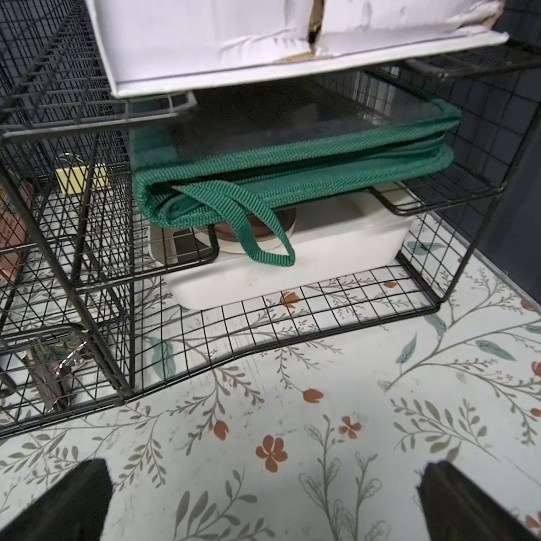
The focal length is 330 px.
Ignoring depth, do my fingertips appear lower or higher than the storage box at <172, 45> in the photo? Lower
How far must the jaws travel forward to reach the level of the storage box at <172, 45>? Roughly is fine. 78 mm
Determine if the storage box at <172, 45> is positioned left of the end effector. Yes
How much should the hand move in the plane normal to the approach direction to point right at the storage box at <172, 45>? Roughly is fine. 36 mm to the left; 108 mm up
